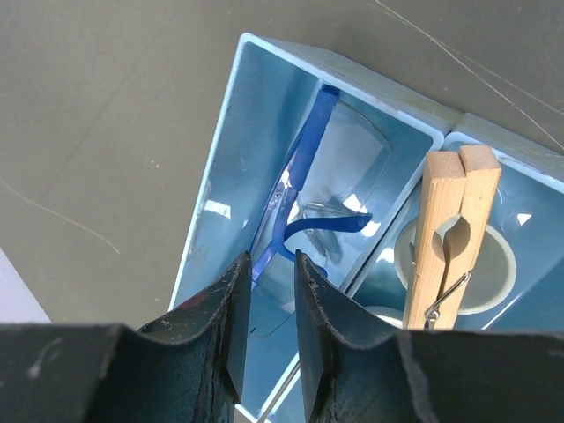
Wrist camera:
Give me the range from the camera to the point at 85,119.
approx. 28.1 cm
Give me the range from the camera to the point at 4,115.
approx. 33.9 cm
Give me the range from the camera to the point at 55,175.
approx. 33.2 cm
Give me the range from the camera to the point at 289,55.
approx. 11.1 cm
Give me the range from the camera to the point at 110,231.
approx. 32.0 cm
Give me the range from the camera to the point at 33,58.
approx. 28.6 cm
